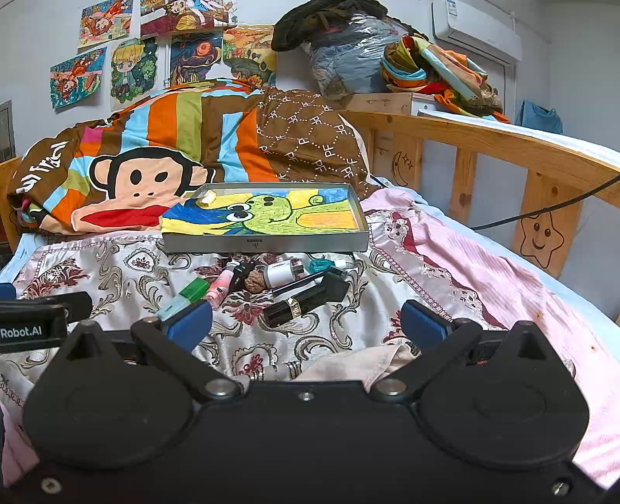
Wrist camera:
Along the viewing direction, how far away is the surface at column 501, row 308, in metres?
Roughly 0.311 metres.

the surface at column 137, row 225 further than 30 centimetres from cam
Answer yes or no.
yes

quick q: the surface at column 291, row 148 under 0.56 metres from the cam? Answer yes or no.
no

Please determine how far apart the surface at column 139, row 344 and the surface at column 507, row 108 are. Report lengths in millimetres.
Somewhere around 2504 millimetres.

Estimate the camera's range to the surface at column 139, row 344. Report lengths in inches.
It's 2.9 inches away.

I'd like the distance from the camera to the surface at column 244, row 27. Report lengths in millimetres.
The surface at column 244, row 27 sits about 1121 millimetres away.

